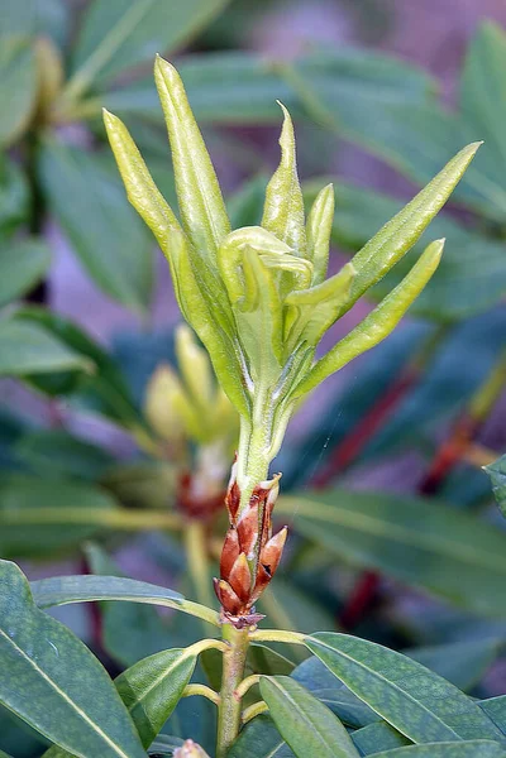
Give me the range from the camera to the pale green leaf near (x=192, y=167).
a: 11.7 centimeters
b: 33.3 centimeters
c: 19.7 centimeters
d: 56.2 centimeters
=> b
How far from the camera would you say the plant stem near (x=230, y=687) is?
a: 73.8 centimeters
b: 33.8 centimeters
=> b
